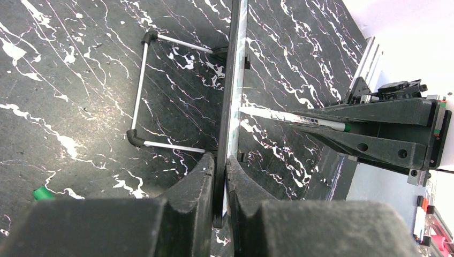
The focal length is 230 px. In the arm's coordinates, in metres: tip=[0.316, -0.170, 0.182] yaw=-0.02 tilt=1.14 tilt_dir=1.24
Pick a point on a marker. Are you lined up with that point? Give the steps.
Marker: at (271, 114)
Where the gripper would land if lowered straight down: (145, 164)
Error right in the picture ≈ 0.106 m
Error up in the picture ≈ 0.054 m
Picture right, in the arm's axes = (cos(yaw), sin(yaw)) = (cos(-0.02), sin(-0.02)) = (1.000, -0.020)
Picture up, in the arm's axes = (-sin(yaw), cos(yaw)) = (0.020, 1.000)
Move = error right × picture right + error up × picture up = 0.106 × (1.000, -0.020) + 0.054 × (0.020, 1.000) = (0.107, 0.052) m
New position = tip + move = (0.316, -0.170) + (0.107, 0.052) = (0.423, -0.118) m
Length of the move = √(0.107² + 0.052²) = 0.119 m
Lined up (within 0.02 m)? 0.119 ≥ 0.02, so no
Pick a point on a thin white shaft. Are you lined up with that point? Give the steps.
Thin white shaft: at (161, 37)
Where the gripper would land if lowered straight down: (145, 164)
Error right in the picture ≈ 0.011 m
Error up in the picture ≈ 0.179 m
Picture right, in the arm's axes = (cos(yaw), sin(yaw)) = (cos(-0.02), sin(-0.02)) = (1.000, -0.020)
Picture up, in the arm's axes = (-sin(yaw), cos(yaw)) = (0.020, 1.000)
Move = error right × picture right + error up × picture up = 0.011 × (1.000, -0.020) + 0.179 × (0.020, 1.000) = (0.015, 0.179) m
New position = tip + move = (0.316, -0.170) + (0.015, 0.179) = (0.331, 0.009) m
Length of the move = √(0.015² + 0.179²) = 0.180 m
Lined up (within 0.02 m)? 0.180 ≥ 0.02, so no
